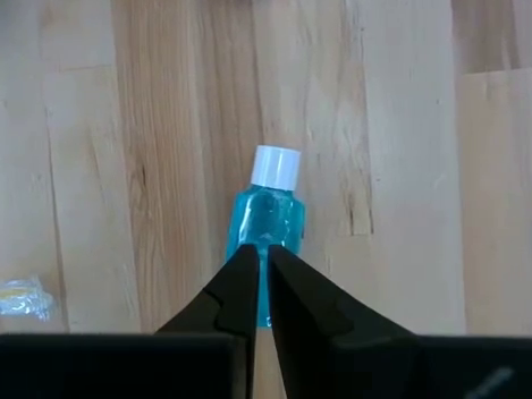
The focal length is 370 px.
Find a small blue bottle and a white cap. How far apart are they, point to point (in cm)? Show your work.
Small blue bottle: at (268, 213), depth ≈ 17.9 cm
White cap: at (276, 170), depth ≈ 17.6 cm
Gap across the image ≈ 2.1 cm
Depth gap = 17.9 − 17.6 = 0.3 cm
Total distance = √(gap across the image² + depth gap²) = √(2.1² + 0.3²) = 2.1 cm
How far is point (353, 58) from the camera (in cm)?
18.9
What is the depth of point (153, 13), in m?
0.20
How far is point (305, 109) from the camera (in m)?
0.19
